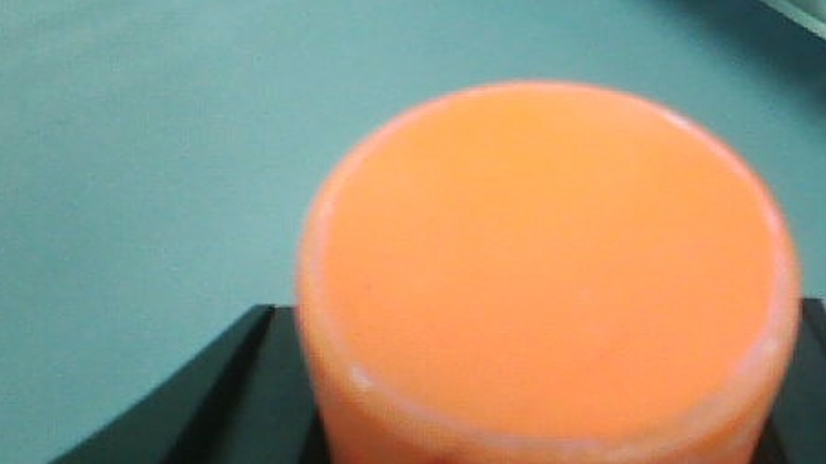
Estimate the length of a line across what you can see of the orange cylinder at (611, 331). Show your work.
Physical span ≈ 4.9 cm
Opposite edges: (301, 331), (797, 331)
Span in pixels = 797 − 301 = 496 px
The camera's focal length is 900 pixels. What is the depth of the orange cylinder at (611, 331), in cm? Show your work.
Distance from the camera = focal length × physical span / span in pixels = 900 × 4.9 / 496 = 8.9 cm
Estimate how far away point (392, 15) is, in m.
1.923
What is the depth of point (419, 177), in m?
0.102
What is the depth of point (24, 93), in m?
1.786
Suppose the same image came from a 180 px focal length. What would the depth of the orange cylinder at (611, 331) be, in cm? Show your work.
Distance from the camera = focal length × physical span / span in pixels = 180 × 4.9 / 496 = 1.8 cm
